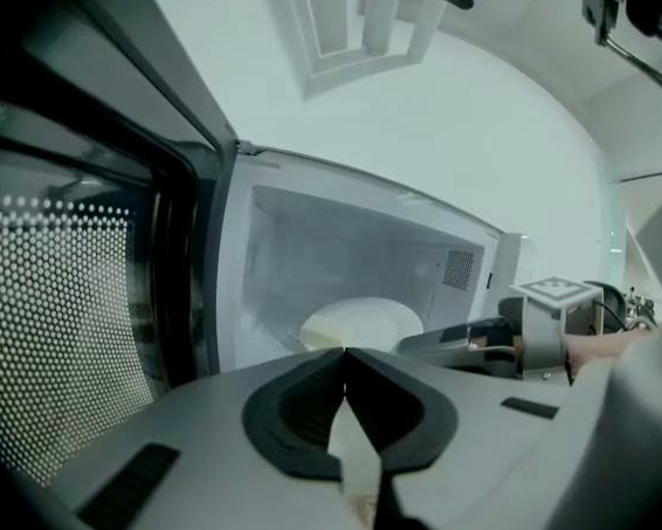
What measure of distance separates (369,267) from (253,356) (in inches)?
13.33

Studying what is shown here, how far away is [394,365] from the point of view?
7.8 cm

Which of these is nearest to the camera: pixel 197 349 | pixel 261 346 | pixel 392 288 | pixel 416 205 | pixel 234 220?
pixel 197 349

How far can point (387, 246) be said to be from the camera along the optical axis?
43.6cm

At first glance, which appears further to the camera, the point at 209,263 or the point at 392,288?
the point at 392,288

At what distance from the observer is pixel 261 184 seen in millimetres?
128

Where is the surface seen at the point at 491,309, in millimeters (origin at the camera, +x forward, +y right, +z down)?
(192, 228, 65)

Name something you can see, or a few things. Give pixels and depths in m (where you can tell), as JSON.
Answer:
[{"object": "perforated door window", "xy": [49, 317]}, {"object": "white plate", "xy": [359, 319], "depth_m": 0.173}]

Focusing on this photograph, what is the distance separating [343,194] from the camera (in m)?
0.142

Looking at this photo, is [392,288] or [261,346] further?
[392,288]

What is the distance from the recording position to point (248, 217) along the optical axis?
135 millimetres

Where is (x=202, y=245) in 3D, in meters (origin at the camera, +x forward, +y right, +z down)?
(0.094, -0.077, -0.012)

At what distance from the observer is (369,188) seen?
5.70 inches

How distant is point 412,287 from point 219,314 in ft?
1.035

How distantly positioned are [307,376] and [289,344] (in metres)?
0.149

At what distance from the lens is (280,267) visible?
16.00 inches

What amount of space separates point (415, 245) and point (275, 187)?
0.293m

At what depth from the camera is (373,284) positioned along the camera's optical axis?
0.446 meters
